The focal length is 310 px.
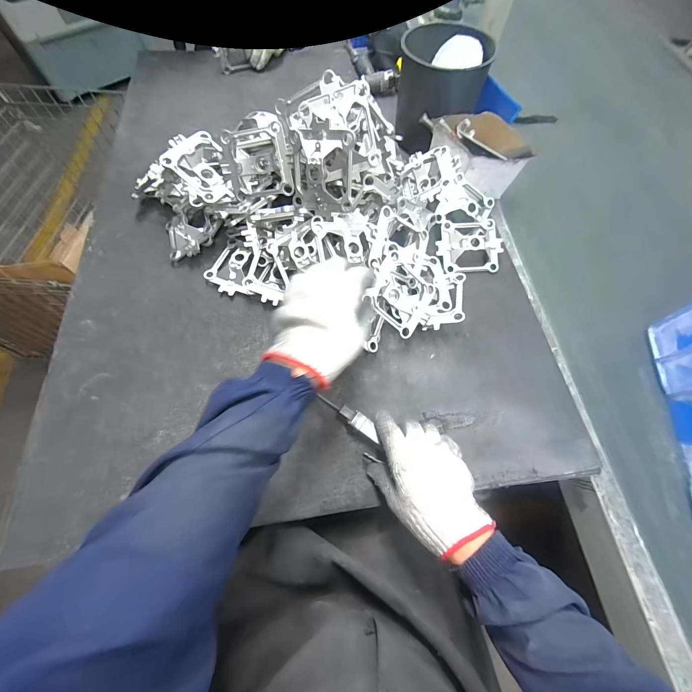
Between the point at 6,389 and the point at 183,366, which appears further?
the point at 6,389

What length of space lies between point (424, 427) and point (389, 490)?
0.088 m

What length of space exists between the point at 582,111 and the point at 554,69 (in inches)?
6.64

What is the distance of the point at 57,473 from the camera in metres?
0.387

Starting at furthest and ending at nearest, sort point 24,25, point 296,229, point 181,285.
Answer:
point 24,25 → point 181,285 → point 296,229

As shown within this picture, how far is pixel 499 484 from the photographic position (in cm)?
42.2

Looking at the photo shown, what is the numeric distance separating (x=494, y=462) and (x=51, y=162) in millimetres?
1594

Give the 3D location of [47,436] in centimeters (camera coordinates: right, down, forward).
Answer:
(-40.6, 12.3, 41.6)

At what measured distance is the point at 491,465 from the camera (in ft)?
1.409

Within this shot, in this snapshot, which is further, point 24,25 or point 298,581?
point 24,25

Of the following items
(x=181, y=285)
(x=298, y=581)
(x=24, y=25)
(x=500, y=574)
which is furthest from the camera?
(x=24, y=25)

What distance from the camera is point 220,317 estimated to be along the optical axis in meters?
0.509

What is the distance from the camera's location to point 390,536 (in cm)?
42.3

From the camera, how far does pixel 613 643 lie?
25.2 centimetres

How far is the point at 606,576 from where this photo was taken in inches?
16.11

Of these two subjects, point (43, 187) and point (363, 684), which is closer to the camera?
point (363, 684)

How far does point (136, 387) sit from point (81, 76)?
1.914m

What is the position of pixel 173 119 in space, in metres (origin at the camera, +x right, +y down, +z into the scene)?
(-0.388, -0.509, 0.688)

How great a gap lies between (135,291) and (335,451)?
0.428 m

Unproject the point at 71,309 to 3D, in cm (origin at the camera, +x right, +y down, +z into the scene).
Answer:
(-44.0, -5.8, 49.2)

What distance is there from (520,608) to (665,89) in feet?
3.181

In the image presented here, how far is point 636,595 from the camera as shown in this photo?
37.1 centimetres

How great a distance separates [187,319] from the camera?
505mm
